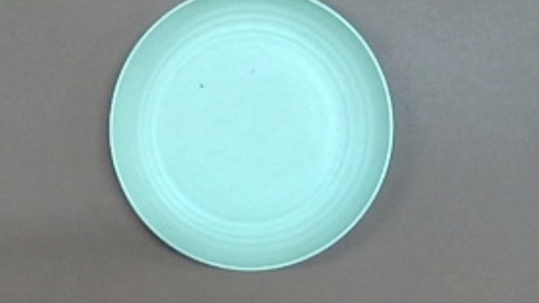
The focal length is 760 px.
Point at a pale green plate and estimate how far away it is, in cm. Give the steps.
Pixel: (252, 126)
Edges: (108, 128), (393, 128)
Apparent span = 393 − 108 = 285 px
Real span ≈ 22.9 cm
Depth = focal length × real span / apparent span = 760 × 22.9 / 285 = 61.1 cm
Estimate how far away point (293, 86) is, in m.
0.61
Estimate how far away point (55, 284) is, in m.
0.65
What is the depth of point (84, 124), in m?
0.63
